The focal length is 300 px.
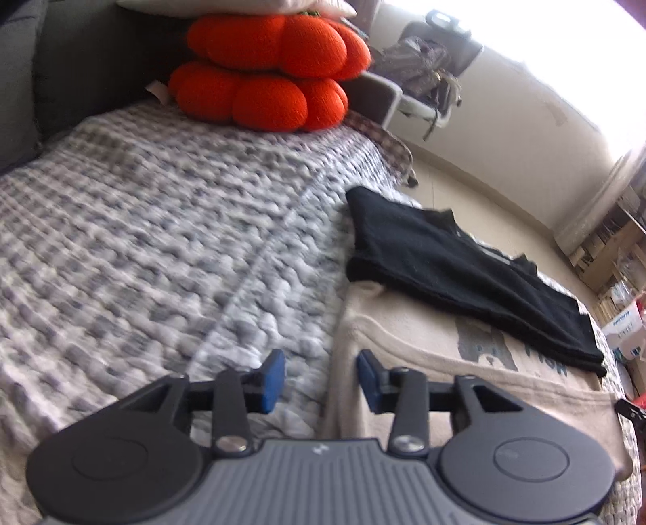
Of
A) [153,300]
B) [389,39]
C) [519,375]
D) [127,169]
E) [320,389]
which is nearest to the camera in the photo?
[320,389]

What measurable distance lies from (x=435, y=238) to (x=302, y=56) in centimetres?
36.6

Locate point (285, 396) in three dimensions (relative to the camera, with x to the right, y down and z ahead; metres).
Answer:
(-0.020, 0.063, 0.163)

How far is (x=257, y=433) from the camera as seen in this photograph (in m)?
0.14

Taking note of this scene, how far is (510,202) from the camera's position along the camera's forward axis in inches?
78.54

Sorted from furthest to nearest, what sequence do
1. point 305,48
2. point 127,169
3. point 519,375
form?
point 305,48 > point 127,169 > point 519,375

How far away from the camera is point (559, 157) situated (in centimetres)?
162.0

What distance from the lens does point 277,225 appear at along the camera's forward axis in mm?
291

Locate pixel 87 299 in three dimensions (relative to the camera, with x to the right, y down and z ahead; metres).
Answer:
(-0.175, 0.011, 0.178)

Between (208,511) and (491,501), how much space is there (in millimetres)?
53

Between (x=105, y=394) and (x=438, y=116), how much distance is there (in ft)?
5.60

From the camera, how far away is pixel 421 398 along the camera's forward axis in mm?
79

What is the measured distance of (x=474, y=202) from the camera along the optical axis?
1831mm

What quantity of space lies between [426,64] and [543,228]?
1.70 m

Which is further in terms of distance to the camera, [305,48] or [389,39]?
[389,39]

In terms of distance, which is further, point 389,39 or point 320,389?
point 389,39

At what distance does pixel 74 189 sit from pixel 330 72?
445mm

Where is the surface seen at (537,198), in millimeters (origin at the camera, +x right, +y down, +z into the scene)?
(1750, -689, 1892)

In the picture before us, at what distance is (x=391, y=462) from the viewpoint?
0.06 metres

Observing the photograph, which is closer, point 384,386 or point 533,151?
point 384,386

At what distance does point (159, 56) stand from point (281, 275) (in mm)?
593

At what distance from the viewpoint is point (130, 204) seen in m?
0.26

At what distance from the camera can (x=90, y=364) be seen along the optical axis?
148 mm
